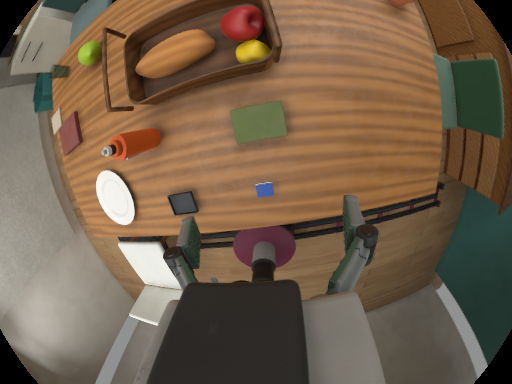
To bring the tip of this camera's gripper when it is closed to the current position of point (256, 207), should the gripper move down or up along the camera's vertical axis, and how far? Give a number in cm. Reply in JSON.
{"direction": "down", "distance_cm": 2.6}

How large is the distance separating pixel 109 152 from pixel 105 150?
12 mm

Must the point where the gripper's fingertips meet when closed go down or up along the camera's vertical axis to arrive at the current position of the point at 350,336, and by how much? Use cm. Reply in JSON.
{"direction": "down", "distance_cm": 1.9}

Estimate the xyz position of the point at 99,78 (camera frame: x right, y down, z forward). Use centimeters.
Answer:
(-62.5, -45.3, 38.8)

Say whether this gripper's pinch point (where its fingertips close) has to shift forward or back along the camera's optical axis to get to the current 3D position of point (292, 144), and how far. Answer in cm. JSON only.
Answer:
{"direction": "forward", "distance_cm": 31.8}

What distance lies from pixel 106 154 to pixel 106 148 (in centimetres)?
1.5

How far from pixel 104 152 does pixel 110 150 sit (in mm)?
18

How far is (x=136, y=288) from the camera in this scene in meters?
2.256

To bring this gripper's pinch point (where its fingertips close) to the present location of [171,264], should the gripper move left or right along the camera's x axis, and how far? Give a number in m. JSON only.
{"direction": "left", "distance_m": 0.069}

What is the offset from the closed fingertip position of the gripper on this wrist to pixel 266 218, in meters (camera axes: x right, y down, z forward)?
(0.024, 0.065, 0.420)

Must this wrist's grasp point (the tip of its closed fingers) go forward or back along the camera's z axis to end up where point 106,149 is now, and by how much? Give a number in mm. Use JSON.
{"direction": "forward", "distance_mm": 133}

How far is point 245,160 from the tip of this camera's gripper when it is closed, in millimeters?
368

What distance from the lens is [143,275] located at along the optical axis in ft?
4.182

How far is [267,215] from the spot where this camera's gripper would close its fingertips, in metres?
0.420

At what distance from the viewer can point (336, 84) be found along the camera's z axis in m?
0.392

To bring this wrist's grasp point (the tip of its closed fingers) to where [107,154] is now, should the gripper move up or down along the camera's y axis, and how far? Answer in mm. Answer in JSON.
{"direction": "up", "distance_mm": 110}

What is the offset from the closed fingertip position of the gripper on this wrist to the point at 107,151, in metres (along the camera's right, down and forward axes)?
(-0.350, -0.116, 0.135)

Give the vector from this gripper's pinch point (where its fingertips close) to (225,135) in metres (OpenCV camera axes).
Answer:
(-0.098, -0.185, 0.320)

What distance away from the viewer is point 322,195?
53.0 cm

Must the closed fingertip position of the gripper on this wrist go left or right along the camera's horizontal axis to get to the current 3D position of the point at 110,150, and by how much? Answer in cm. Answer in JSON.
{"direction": "left", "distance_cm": 34.6}
